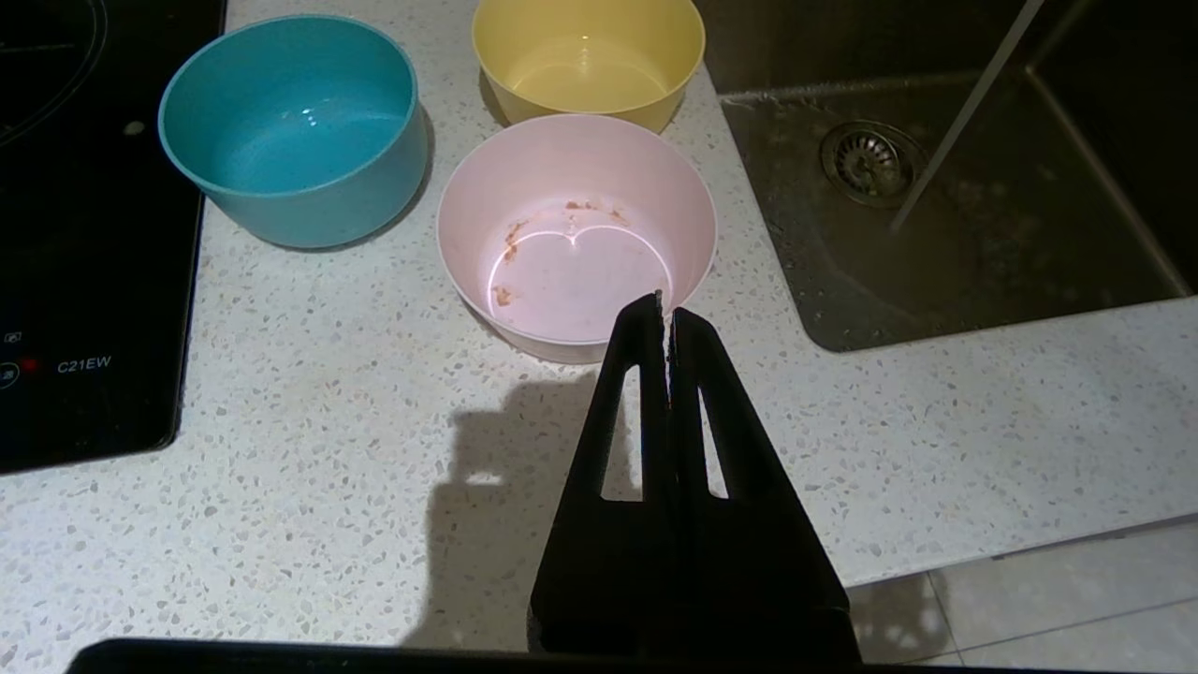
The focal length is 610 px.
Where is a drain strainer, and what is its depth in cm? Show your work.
Pixel: (871, 155)
Endpoints: (823, 138), (913, 183)
Apparent size = √((913 − 823)² + (183 − 138)²) = 101 px
Real size ≈ 10.5 cm
Depth = focal length × real size ÷ apparent size = 610 × 10.5 ÷ 101 = 63.4 cm
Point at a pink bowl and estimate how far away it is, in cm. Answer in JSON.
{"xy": [576, 218], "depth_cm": 31.7}
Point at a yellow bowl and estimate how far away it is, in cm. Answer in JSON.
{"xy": [601, 57], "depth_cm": 36.6}
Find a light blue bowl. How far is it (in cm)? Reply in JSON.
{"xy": [293, 134], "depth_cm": 33.1}
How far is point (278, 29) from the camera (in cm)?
30.1
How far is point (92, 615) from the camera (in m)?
0.237
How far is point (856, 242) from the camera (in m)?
0.610
